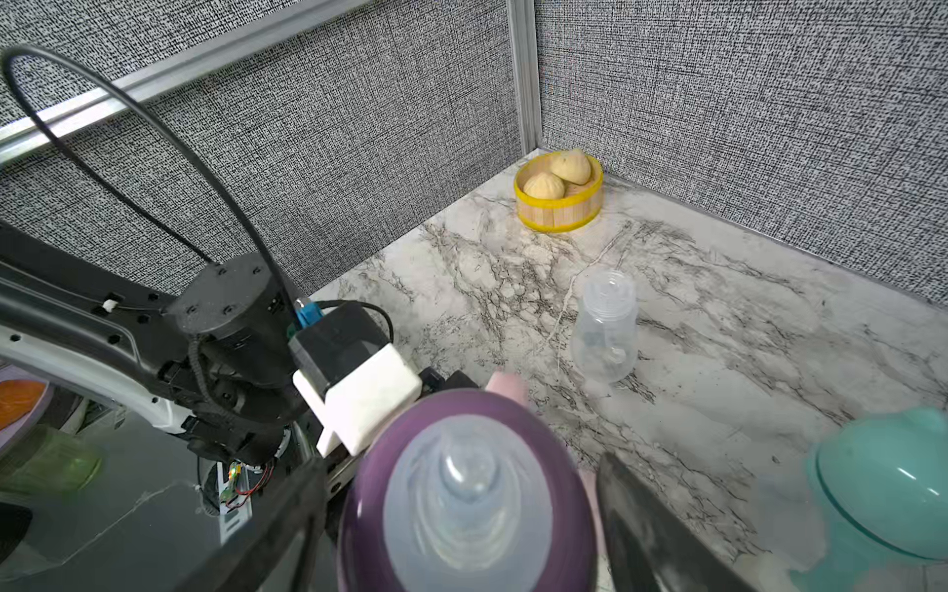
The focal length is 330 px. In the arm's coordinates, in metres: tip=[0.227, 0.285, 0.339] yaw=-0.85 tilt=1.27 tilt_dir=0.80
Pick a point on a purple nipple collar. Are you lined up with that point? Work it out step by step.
Purple nipple collar: at (374, 462)
Spot straight below the gripper: below the picture
Error right in the picture ≈ -0.022 m
Error up in the picture ≈ 0.001 m
Picture right, in the arm's axes = (cos(yaw), sin(yaw)) = (cos(-0.85), sin(-0.85)) = (0.660, -0.751)
Picture up, in the arm's axes = (-sin(yaw), cos(yaw)) = (0.751, 0.660)
Move = error right × picture right + error up × picture up = -0.022 × (0.660, -0.751) + 0.001 × (0.751, 0.660) = (-0.014, 0.017) m
New position = tip + move = (0.227, 0.285) + (-0.014, 0.017) = (0.213, 0.302) m
Length of the move = √((-0.014)² + 0.017²) = 0.022 m
Lined up (within 0.02 m)? 0.022 ≥ 0.02, so no
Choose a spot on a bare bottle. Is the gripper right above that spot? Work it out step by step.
Bare bottle: at (606, 328)
Spot straight below the gripper: below the picture
Error right in the picture ≈ 0.107 m
Error up in the picture ≈ 0.191 m
Picture right, in the arm's axes = (cos(yaw), sin(yaw)) = (cos(-0.85), sin(-0.85)) = (0.660, -0.751)
Picture up, in the arm's axes = (-sin(yaw), cos(yaw)) = (0.751, 0.660)
Move = error right × picture right + error up × picture up = 0.107 × (0.660, -0.751) + 0.191 × (0.751, 0.660) = (0.214, 0.046) m
New position = tip + move = (0.227, 0.285) + (0.214, 0.046) = (0.441, 0.331) m
Length of the move = √(0.214² + 0.046²) = 0.219 m
Lined up (within 0.02 m)? 0.219 ≥ 0.02, so no
